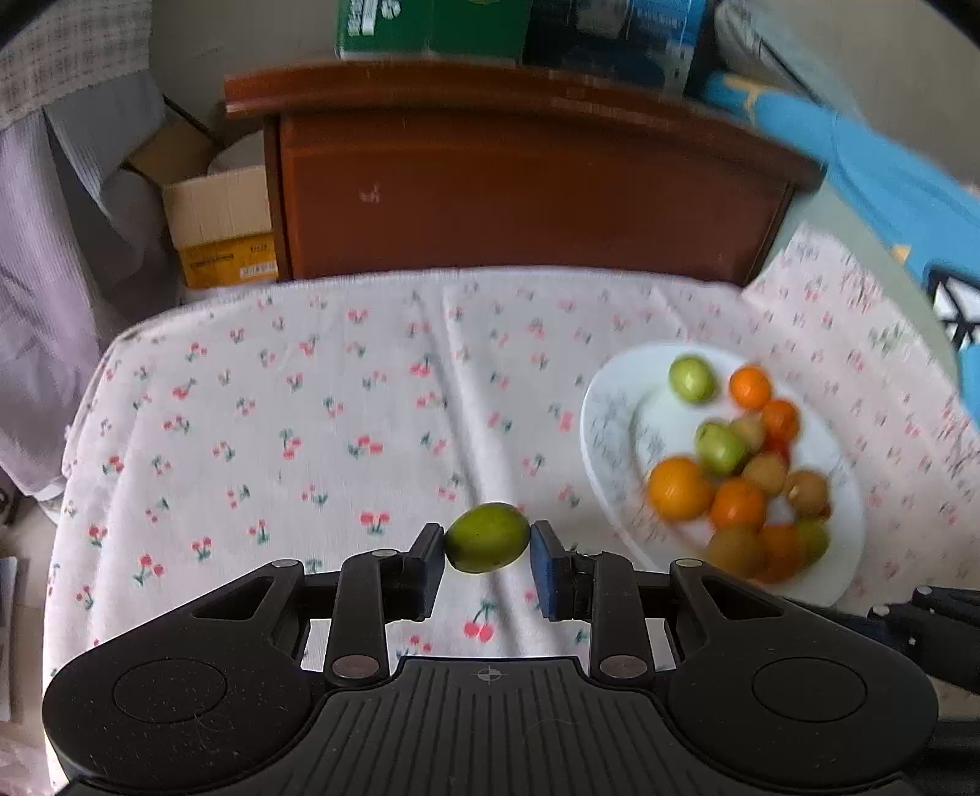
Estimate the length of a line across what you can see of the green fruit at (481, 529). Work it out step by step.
Real span ≈ 2.1 cm
Endpoints: (470, 509), (502, 566)
Span in pixels = √((502 − 470)² + (566 − 509)²) = 65 px
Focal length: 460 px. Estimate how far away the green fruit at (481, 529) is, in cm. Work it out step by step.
Distance = focal length × real span / span in pixels = 460 × 2.1 / 65 = 14.9 cm
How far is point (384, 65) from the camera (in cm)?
20.2
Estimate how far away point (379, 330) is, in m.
0.294
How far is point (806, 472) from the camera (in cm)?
20.7
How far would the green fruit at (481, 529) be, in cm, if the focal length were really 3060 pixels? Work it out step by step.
Distance = focal length × real span / span in pixels = 3060 × 2.1 / 65 = 98.9 cm
